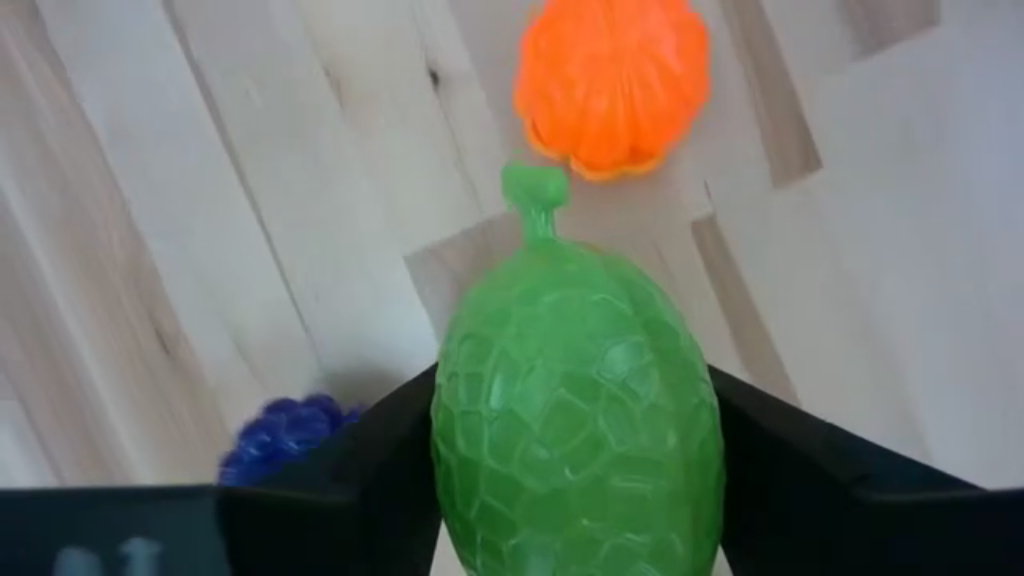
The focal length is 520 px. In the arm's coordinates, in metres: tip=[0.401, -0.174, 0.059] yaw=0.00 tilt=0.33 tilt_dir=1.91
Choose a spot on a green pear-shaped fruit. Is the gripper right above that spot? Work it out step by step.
Green pear-shaped fruit: pixel (572, 420)
Where the gripper would land: (564, 383)
Error right in the image: about 0.002 m
Error up in the image: about 0.003 m
Image right, in the arm's axes = (cos(yaw), sin(yaw)) = (cos(0.00), sin(0.00)) = (1.000, 0.000)
Image up, in the arm's axes = (-sin(yaw), cos(yaw)) = (0.000, 1.000)
Move = error right * image right + error up * image up = 0.002 * (1.000, 0.000) + 0.003 * (0.000, 1.000) = (0.002, 0.003) m
New position = tip + move = (0.401, -0.174) + (0.002, 0.003) = (0.403, -0.171) m
Distance to move = sqrt(0.002^2 + 0.003^2) = 0.004 m
Lined up (within 0.02 m)? 0.004 < 0.02, so yes
